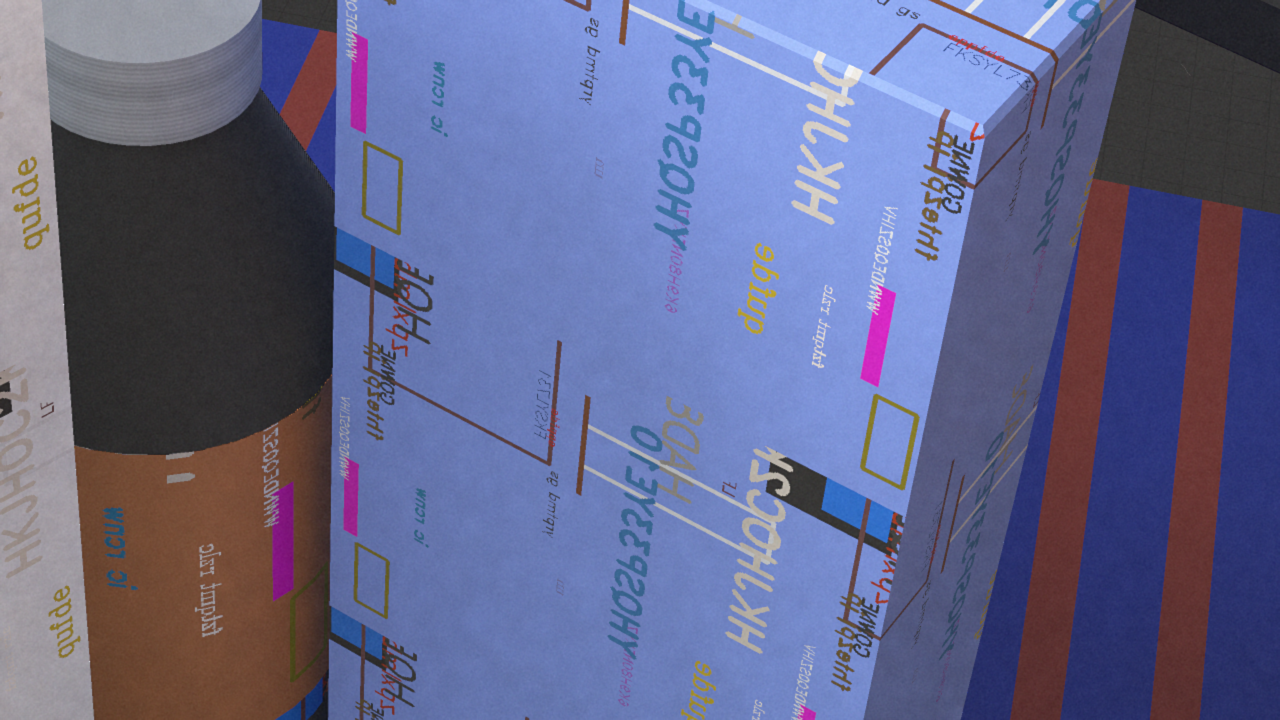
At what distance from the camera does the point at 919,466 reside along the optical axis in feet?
1.095

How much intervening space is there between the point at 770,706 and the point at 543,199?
2.93 inches

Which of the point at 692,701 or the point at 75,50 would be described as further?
the point at 692,701

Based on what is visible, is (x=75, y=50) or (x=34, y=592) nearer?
(x=34, y=592)

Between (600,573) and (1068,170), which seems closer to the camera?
(1068,170)

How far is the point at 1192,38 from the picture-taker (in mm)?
1797

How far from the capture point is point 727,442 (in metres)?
0.348

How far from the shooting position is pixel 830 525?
0.346m

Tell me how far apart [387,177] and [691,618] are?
0.068m

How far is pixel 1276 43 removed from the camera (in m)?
0.445

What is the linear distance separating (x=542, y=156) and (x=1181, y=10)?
15.1cm

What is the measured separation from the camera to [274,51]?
0.583 meters

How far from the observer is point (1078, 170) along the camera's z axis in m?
0.337

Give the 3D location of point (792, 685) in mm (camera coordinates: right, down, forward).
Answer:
(19, 41, 367)

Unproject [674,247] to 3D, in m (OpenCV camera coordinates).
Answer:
(0.004, -0.013, 0.335)

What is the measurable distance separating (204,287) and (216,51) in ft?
0.106

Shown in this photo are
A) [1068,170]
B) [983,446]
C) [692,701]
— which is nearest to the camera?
[1068,170]

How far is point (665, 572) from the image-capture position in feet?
1.210

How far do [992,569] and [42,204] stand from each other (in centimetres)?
14.6

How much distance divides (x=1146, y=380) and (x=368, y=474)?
192 mm

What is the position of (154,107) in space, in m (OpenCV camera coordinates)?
(-0.060, -0.031, 0.362)

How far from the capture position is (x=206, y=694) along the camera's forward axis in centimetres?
42.2

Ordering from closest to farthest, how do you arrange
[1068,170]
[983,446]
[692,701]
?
1. [1068,170]
2. [983,446]
3. [692,701]
